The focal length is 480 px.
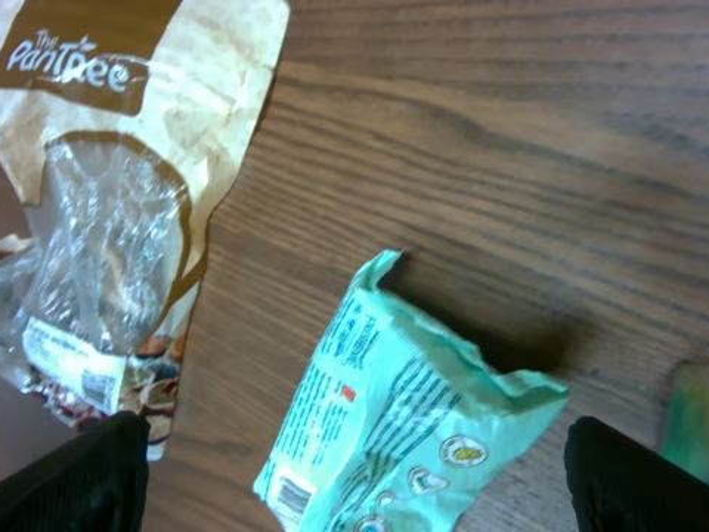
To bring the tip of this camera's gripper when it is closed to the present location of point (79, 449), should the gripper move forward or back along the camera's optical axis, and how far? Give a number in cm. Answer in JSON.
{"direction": "back", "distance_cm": 1.8}

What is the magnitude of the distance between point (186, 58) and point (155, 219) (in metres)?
0.066

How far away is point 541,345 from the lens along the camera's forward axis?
0.148m

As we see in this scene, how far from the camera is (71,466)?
73 millimetres

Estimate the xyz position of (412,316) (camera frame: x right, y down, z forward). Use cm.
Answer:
(1.7, 1.5, 13.8)

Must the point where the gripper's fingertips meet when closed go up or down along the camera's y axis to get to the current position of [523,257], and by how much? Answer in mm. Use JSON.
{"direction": "up", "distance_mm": 37}

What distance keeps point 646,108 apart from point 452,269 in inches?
2.88

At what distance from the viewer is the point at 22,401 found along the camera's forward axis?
326 millimetres

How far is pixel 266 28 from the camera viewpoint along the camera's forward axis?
0.628ft

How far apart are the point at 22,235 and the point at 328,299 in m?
0.238

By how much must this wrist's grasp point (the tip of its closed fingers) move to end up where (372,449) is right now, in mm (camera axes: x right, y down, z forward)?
(3, 22, 52)

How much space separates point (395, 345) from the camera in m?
0.136

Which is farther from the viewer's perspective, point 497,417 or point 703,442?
point 497,417

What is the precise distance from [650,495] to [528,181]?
0.100 m

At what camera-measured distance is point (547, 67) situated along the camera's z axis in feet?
0.466

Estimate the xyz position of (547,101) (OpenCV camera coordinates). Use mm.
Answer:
(59, -50, 143)

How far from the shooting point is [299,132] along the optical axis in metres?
0.191

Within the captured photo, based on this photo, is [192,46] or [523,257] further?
[192,46]

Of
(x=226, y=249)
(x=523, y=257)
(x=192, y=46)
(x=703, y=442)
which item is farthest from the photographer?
(x=226, y=249)

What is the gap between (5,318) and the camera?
22.7cm

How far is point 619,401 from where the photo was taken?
0.138 m

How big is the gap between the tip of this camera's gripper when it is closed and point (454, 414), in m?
0.039

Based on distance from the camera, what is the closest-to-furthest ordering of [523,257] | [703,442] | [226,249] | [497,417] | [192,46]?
[703,442]
[497,417]
[523,257]
[192,46]
[226,249]

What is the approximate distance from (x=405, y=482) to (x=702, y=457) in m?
0.078

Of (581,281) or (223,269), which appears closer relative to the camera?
(581,281)

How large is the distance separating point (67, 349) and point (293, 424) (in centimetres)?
11.8

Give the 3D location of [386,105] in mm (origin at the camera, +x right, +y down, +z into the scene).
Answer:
(11, -57, 171)
